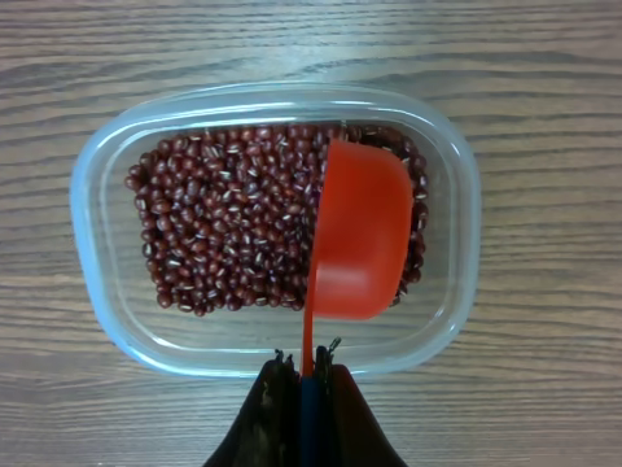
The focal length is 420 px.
viewer distance to the spot at pixel (14, 138) = 23.0 centimetres
the spot at pixel (86, 196) distance from viewpoint = 16.3 centimetres
the spot at pixel (482, 26) range from camera = 20.4 centimetres
the spot at pixel (537, 158) depth from viewpoint = 22.1 centimetres
the spot at pixel (537, 158) to the spot at pixel (14, 138) straight line = 28.2 centimetres
